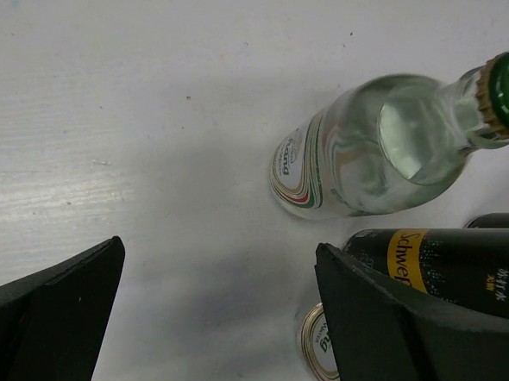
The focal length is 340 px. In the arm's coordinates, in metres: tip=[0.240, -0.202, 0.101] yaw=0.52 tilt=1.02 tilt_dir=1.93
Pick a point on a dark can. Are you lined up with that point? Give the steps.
Dark can: at (455, 265)
Where the gripper would land, going straight down: (191, 248)
Offset right in the image ≈ 0.110 m
Offset up in the image ≈ -0.007 m
Image right, in the arm's axes = (cos(yaw), sin(yaw)) = (cos(0.52), sin(0.52)) = (0.868, 0.497)
Image up, in the arm's axes = (-sin(yaw), cos(yaw)) = (-0.497, 0.868)
Move = offset right * image right + offset up * image up = 0.110 * (0.868, 0.497) + (-0.007) * (-0.497, 0.868) = (0.099, 0.049) m
New position = tip + move = (0.240, -0.202) + (0.099, 0.049) = (0.339, -0.153) m
Length of the move = sqrt(0.099^2 + 0.049^2) = 0.110 m
Lined up (within 0.02 m)? 0.110 >= 0.02, so no
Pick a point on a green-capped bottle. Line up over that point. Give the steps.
Green-capped bottle: at (391, 146)
Where the gripper would land, going straight down: (191, 248)
Offset right in the image ≈ 0.061 m
Offset up in the image ≈ 0.041 m
Image right, in the arm's axes = (cos(yaw), sin(yaw)) = (cos(0.52), sin(0.52)) = (0.868, 0.497)
Image up, in the arm's axes = (-sin(yaw), cos(yaw)) = (-0.497, 0.868)
Move = offset right * image right + offset up * image up = 0.061 * (0.868, 0.497) + 0.041 * (-0.497, 0.868) = (0.033, 0.066) m
New position = tip + move = (0.240, -0.202) + (0.033, 0.066) = (0.273, -0.136) m
Length of the move = sqrt(0.033^2 + 0.066^2) = 0.074 m
Lined up before the move (within 0.02 m)? 0.074 >= 0.02, so no
